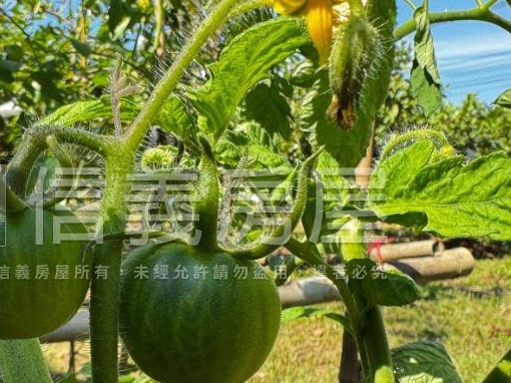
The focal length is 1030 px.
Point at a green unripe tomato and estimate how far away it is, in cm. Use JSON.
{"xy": [195, 316], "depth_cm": 30.5}
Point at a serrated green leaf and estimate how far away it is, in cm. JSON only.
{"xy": [475, 193], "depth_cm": 37.2}
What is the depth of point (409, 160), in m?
0.379
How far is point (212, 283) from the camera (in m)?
0.309
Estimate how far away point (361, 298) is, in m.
0.471
